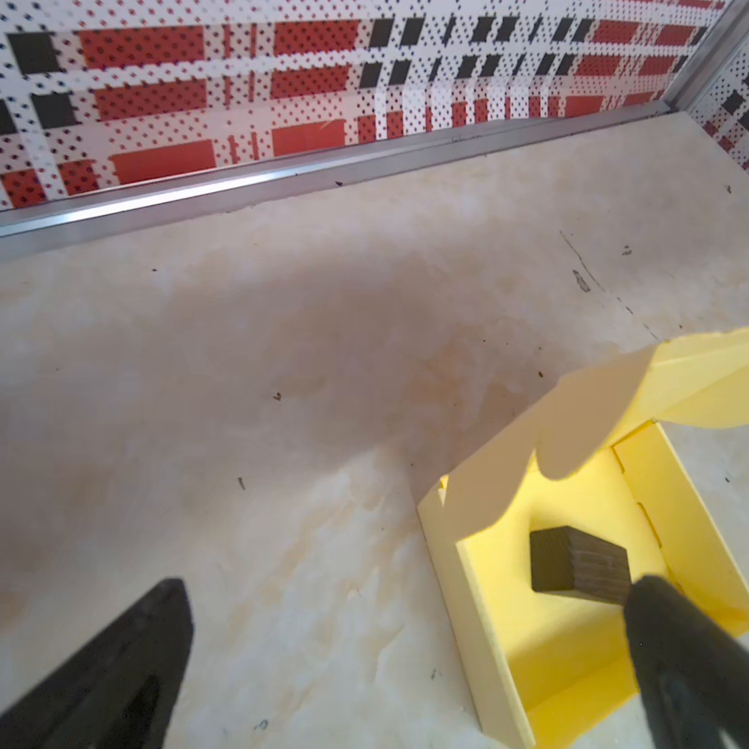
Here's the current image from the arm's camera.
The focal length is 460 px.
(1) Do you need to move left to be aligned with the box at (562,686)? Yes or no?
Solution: no
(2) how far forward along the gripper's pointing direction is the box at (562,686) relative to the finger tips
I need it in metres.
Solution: 0.073m
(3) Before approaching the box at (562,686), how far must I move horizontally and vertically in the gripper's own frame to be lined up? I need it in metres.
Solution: 0.078m right, then 0.162m down
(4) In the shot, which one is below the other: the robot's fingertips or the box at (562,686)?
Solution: the box at (562,686)
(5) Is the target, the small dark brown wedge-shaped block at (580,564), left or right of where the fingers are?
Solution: right
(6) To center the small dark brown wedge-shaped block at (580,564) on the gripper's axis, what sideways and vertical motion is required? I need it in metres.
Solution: 0.092m right, then 0.120m down
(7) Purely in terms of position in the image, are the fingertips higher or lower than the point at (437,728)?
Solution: higher
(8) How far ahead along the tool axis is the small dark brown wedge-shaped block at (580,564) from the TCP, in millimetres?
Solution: 106mm
